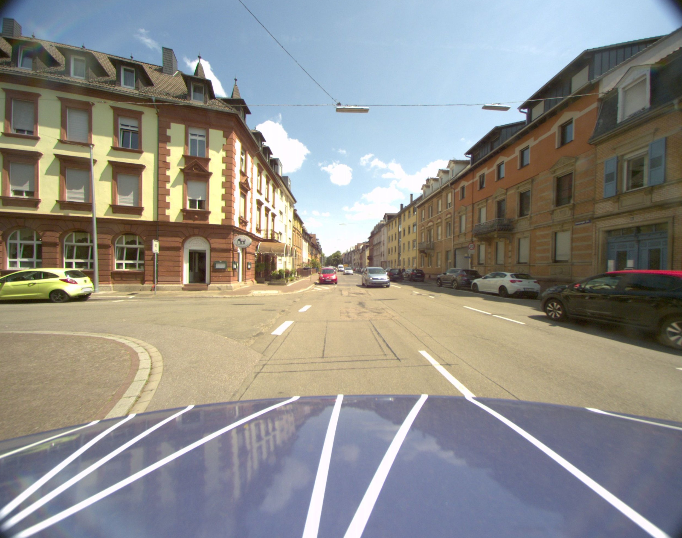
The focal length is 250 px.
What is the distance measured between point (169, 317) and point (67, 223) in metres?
11.5

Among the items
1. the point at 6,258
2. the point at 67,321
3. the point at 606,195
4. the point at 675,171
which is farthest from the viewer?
the point at 6,258

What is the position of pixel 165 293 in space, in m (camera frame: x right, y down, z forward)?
(-10.53, 1.47, 14.90)

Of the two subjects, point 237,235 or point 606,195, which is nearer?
point 606,195

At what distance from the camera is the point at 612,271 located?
11.8 metres

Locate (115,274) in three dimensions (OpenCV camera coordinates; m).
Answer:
(-13.18, 0.34, 14.51)

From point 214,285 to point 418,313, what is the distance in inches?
511

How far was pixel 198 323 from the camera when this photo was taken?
749 centimetres

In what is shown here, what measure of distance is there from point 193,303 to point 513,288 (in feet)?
52.3

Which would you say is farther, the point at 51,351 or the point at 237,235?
the point at 237,235

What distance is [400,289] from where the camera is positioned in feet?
56.7

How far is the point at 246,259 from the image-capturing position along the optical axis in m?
19.0

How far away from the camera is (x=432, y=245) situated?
33.2 m

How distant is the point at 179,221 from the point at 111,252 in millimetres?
4052

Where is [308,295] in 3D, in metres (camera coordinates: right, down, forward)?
(-1.95, 1.59, 14.94)

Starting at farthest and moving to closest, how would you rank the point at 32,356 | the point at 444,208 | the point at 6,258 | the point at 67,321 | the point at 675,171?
the point at 444,208 → the point at 6,258 → the point at 675,171 → the point at 67,321 → the point at 32,356

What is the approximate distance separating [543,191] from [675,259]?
760 cm

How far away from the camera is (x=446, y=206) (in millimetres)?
28622

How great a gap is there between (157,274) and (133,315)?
24.1 feet

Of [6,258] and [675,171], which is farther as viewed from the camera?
[6,258]

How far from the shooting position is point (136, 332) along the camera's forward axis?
6.65 metres

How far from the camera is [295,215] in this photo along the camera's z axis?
136 feet

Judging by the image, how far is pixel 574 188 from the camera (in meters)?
13.6
